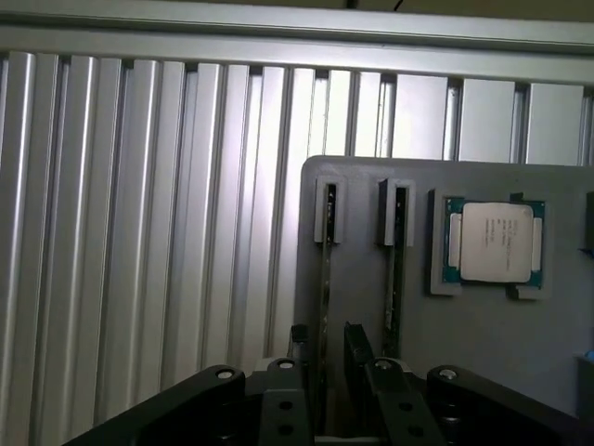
What depth would a depth sensor at the camera report for the slatted table at <140, 232>? [centimeters] Number only.
Answer: 22.2
Report the depth value at the ram at <326, 278>. [centimeters] Number only.
Answer: 19.7
distance camera the grey holder at <445, 334>
[centimeters] Number only.
Answer: 20.6
